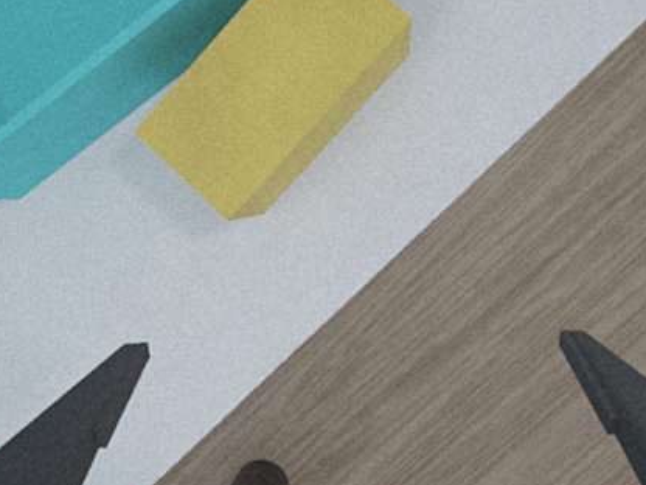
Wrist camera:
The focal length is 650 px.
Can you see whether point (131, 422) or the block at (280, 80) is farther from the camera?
point (131, 422)
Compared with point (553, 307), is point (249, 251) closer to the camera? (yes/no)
Yes
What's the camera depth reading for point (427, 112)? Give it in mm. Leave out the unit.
381
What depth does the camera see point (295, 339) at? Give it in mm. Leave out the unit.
401
